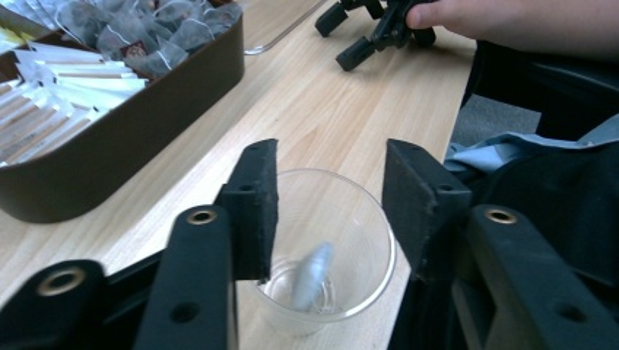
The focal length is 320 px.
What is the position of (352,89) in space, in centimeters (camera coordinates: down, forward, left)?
(-9.5, 35.3, -4.8)

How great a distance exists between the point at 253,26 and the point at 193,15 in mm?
125

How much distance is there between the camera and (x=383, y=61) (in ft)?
1.287

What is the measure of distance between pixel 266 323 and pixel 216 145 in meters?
0.156

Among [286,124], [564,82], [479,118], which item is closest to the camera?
[286,124]

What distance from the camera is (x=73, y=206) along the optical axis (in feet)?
0.717

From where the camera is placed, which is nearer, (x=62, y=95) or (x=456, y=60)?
(x=62, y=95)

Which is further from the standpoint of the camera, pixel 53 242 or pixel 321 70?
pixel 321 70

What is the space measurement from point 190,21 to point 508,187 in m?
0.318

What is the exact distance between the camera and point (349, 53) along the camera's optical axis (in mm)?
345

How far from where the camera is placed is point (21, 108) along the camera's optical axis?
0.214m

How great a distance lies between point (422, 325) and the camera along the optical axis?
20.9 cm

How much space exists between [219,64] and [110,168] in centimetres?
13.0

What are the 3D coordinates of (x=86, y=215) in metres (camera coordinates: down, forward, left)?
(0.029, 0.229, 0.162)

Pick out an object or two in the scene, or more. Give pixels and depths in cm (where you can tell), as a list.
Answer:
- small translucent sachet (313, 274): 21.2 cm
- clear plastic cup (332, 253)

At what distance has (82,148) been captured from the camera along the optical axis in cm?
19.9

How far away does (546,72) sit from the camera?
36.9cm

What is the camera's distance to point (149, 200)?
0.242 meters
